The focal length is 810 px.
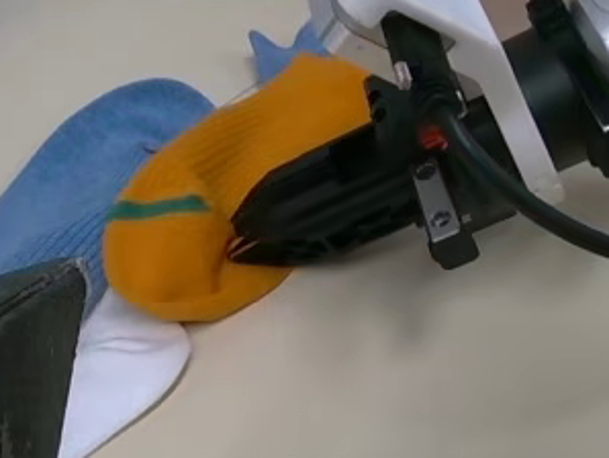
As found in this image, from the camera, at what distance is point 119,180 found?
322mm

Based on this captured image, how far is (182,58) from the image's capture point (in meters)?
0.451

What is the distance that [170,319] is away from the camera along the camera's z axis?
26.9 centimetres

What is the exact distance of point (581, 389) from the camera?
0.815ft

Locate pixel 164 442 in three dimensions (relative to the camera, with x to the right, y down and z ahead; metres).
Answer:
(-0.042, 0.063, 0.241)

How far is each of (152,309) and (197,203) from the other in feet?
0.141

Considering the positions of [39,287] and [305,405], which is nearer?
[39,287]

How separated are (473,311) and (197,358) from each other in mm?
94

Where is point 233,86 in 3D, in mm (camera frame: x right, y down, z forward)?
(-37, -73, 418)

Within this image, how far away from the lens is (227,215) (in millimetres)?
298

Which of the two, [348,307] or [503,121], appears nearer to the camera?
[503,121]

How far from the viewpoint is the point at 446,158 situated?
0.244 metres

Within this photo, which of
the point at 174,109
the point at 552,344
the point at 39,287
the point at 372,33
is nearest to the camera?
the point at 39,287

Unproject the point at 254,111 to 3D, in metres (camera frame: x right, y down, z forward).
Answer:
(-0.022, -0.050, 0.345)

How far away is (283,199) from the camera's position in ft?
0.931

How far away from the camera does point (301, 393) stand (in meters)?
0.253

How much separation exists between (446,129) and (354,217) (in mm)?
73

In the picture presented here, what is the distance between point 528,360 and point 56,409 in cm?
19.5

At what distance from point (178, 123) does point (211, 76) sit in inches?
3.58

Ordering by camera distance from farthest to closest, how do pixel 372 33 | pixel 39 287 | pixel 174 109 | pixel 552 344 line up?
pixel 174 109 → pixel 552 344 → pixel 372 33 → pixel 39 287

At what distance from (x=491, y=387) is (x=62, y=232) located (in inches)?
6.22

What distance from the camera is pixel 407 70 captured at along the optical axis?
211 mm
